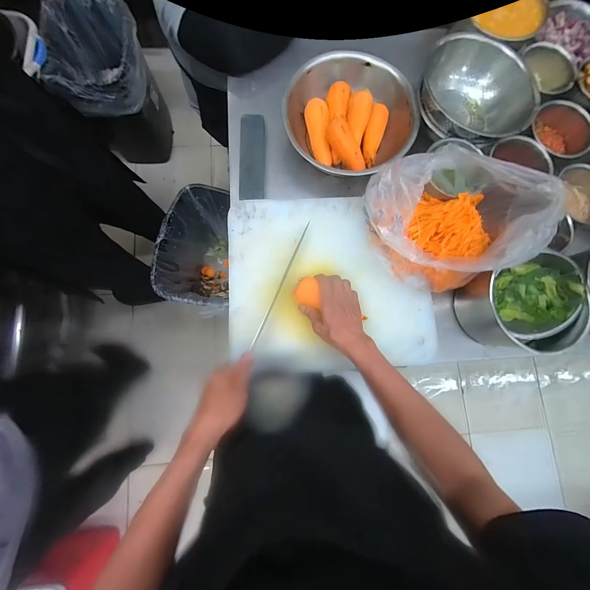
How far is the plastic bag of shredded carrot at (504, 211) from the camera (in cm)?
45.8
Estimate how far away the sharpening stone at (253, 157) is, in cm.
57.8
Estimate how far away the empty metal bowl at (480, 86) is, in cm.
53.8
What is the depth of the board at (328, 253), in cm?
53.2
